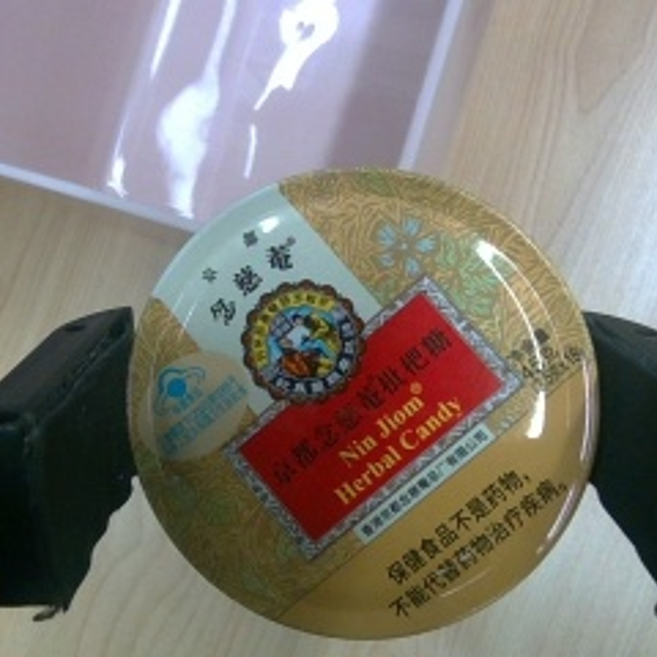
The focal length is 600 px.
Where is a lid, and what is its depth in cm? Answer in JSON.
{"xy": [362, 368], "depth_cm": 8.2}
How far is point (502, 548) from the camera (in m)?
0.084
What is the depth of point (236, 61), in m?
0.262
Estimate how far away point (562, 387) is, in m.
0.082
